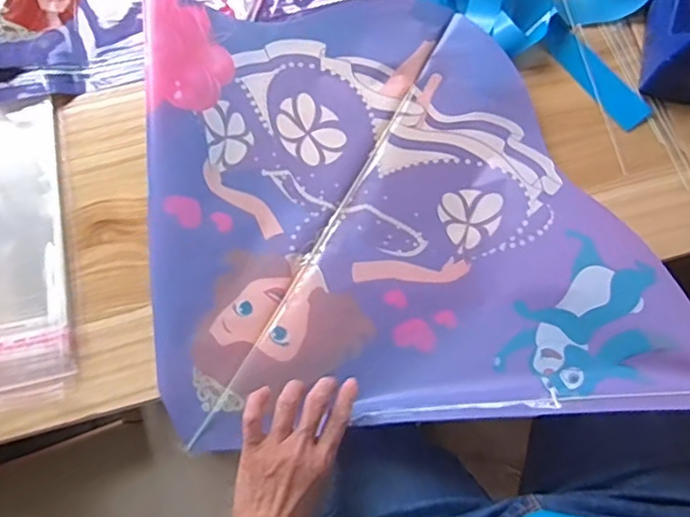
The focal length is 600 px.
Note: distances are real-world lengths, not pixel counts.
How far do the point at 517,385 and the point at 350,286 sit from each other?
185mm

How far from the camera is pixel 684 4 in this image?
1.902 ft

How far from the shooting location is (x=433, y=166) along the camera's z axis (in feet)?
2.072

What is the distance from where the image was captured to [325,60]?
665 millimetres

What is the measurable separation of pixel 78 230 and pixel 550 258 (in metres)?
0.470

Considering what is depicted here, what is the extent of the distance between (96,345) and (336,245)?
0.249 meters

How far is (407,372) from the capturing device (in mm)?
578

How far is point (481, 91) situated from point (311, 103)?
0.184 meters

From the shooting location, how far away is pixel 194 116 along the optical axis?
0.641 m

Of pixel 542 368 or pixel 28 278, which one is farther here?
pixel 28 278

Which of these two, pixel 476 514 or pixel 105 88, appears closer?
pixel 476 514

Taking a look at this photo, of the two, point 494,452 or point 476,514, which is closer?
point 476,514

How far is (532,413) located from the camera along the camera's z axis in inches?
20.35

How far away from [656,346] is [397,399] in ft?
0.786

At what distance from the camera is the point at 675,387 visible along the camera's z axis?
502 millimetres

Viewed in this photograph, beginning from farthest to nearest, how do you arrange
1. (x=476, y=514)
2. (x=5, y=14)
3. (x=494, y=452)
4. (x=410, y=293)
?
(x=494, y=452) → (x=5, y=14) → (x=410, y=293) → (x=476, y=514)

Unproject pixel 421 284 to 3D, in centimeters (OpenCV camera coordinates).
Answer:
(7.7, 2.6, 59.5)

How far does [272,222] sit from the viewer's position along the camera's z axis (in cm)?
62.4

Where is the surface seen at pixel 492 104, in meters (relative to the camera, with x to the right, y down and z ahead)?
(0.158, -0.164, 0.630)

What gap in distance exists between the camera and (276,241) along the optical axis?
624mm

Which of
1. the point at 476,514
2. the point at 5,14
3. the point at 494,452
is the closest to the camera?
the point at 476,514

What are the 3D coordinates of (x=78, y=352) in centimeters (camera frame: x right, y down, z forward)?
(-25.1, 8.9, 60.2)

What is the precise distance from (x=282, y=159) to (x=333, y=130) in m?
0.063
